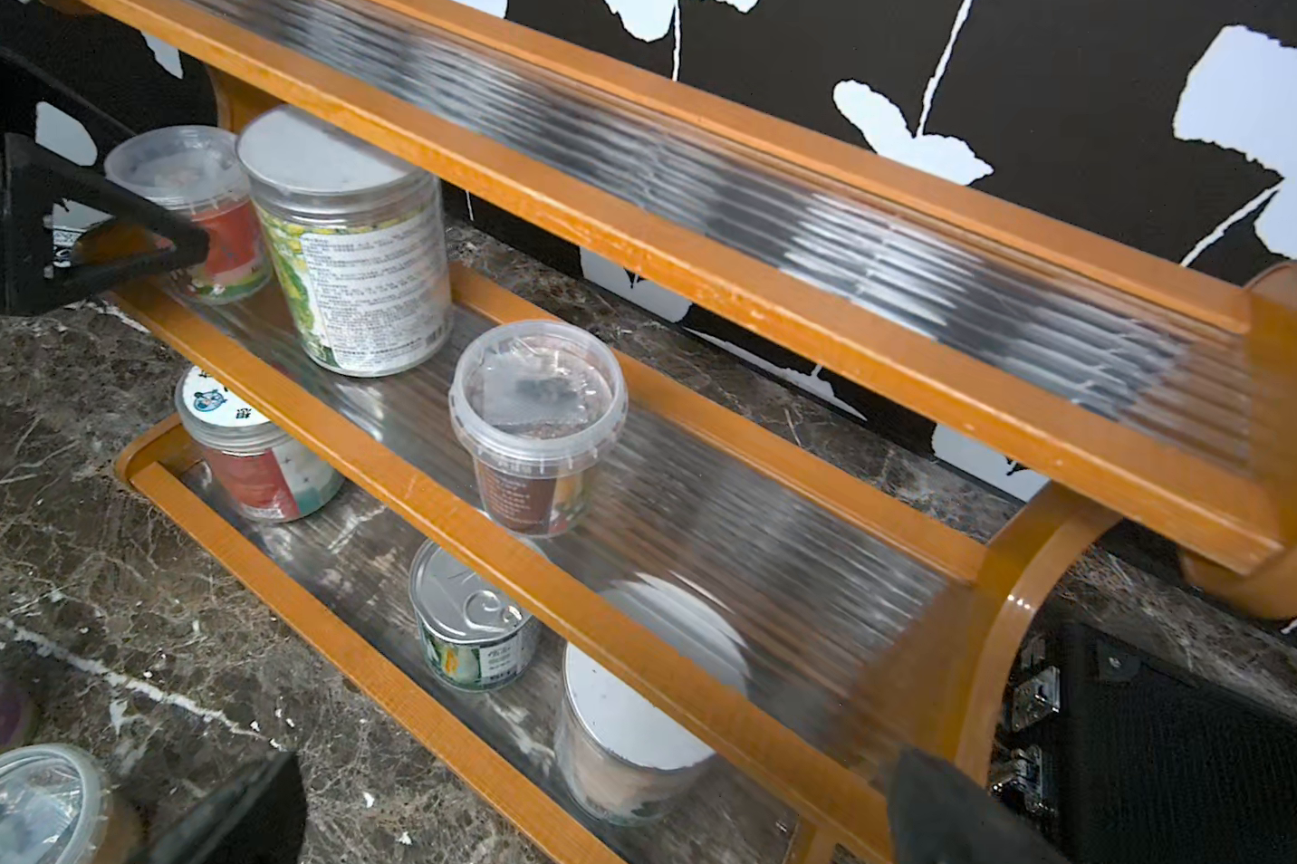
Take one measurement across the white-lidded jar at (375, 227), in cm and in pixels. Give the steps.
Real size ≈ 7.9 cm
Edges: (272, 261), (441, 206)
Apparent size = sqrt((441 - 272)^2 + (261 - 206)^2) = 178 px
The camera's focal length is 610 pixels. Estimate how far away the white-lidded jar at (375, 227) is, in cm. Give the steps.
Depth = focal length * real size / apparent size = 610 * 7.9 / 178 = 27.1 cm
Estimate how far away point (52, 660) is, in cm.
36.7
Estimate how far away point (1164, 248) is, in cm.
38.9
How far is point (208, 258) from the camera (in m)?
0.320
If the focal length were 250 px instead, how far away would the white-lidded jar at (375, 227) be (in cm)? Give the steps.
Depth = focal length * real size / apparent size = 250 * 7.9 / 178 = 11.1 cm
